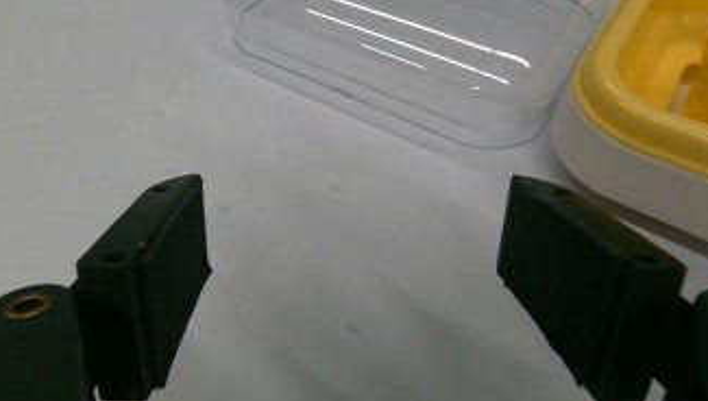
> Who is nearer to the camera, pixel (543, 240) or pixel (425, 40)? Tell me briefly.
From the camera's viewpoint, the closer of pixel (543, 240) and pixel (425, 40) is pixel (543, 240).
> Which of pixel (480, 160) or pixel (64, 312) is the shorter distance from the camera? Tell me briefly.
Between pixel (480, 160) and pixel (64, 312), the lens is nearest to pixel (64, 312).
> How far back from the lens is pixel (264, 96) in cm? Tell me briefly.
Pixel (264, 96) is at a depth of 17.1 cm.
